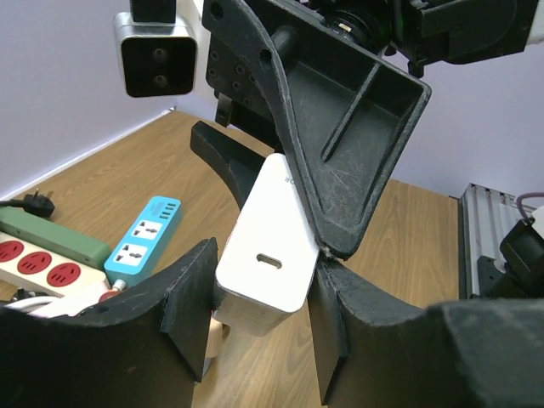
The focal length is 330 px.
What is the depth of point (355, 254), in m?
0.531
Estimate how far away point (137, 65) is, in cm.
18.3
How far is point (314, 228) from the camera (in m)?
0.118
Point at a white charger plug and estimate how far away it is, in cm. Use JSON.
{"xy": [267, 263], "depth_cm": 12.7}
